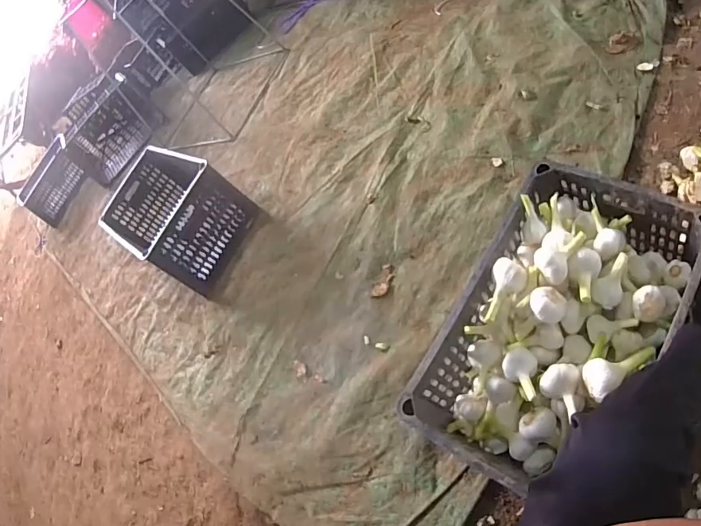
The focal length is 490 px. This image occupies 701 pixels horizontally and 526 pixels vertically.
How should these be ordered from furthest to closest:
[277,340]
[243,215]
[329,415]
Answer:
[243,215] → [277,340] → [329,415]

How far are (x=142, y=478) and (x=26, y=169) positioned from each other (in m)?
3.42

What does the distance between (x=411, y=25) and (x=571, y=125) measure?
2.541 feet

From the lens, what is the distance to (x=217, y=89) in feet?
6.49

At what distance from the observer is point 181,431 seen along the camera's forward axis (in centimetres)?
112.0

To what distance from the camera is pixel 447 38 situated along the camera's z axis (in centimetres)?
136.8

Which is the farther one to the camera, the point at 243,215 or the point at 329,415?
the point at 243,215

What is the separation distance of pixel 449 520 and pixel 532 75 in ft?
3.36

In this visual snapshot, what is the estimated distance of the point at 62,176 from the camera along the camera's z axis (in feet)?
7.65

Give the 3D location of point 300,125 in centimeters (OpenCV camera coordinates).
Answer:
(-15.8, -42.3, 146.4)

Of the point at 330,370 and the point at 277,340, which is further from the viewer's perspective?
the point at 277,340

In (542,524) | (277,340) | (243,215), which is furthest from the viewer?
(243,215)

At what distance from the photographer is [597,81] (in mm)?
1002

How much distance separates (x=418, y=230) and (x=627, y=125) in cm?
52.2

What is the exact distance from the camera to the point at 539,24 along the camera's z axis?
3.868 ft

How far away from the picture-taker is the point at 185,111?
201.6 cm

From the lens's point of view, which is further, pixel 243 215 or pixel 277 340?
pixel 243 215

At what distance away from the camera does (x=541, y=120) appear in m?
1.03

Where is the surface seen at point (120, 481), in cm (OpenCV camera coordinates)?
(-64.4, 60.9, 115.3)

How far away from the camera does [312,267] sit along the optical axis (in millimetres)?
1144

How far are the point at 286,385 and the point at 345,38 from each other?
1.25m

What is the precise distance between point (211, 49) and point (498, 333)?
2122mm

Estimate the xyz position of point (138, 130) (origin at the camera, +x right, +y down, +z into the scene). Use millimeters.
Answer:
(-1038, -633, 2152)
